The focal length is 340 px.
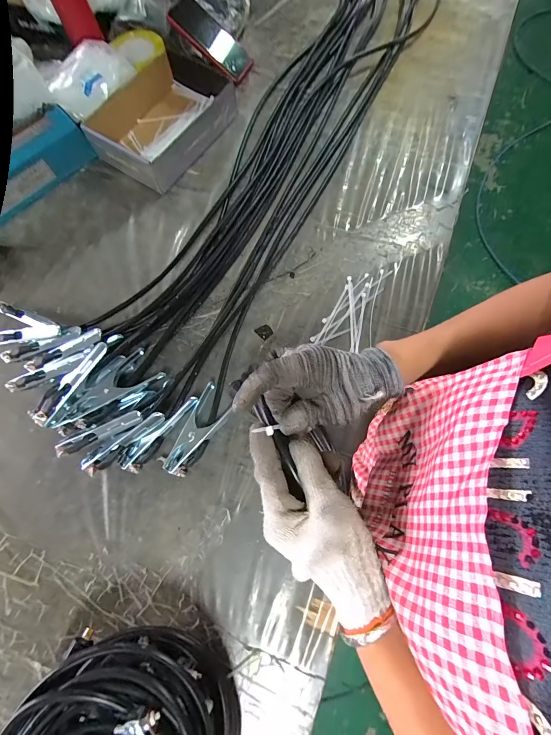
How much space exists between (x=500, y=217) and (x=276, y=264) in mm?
1339

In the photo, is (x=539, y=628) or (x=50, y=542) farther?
(x=50, y=542)

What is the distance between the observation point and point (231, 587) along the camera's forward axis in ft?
1.423

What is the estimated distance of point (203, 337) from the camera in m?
0.541

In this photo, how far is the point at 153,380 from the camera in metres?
0.511

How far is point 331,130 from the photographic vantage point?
664mm

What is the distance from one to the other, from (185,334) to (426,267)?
406 mm

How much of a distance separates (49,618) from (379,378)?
1.653 ft

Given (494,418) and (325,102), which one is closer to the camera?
(494,418)

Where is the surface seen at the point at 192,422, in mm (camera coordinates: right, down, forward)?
(-117, 78, 477)

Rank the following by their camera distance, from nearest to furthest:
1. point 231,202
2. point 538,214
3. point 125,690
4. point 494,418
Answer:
1. point 494,418
2. point 125,690
3. point 231,202
4. point 538,214

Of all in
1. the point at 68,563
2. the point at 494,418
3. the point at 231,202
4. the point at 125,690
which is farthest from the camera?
the point at 231,202

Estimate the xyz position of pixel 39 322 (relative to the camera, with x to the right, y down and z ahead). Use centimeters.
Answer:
(-34.9, -6.7, 50.9)

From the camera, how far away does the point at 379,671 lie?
0.220 m

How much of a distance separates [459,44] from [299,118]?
0.405m

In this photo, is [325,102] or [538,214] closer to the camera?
[325,102]

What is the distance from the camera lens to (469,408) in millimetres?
218

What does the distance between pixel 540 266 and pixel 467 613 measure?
1.606 meters

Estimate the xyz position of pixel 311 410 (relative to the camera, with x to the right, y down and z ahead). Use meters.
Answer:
(0.030, 0.035, 0.279)

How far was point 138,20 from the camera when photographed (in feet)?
2.347

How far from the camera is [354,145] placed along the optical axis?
64.2cm

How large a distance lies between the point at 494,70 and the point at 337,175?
14.99 inches

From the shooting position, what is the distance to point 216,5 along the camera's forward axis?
0.714 meters
